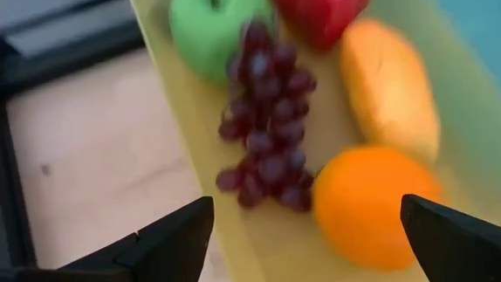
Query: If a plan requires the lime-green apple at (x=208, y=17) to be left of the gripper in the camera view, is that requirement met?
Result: yes
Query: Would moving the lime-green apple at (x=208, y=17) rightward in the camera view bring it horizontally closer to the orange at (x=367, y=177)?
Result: yes
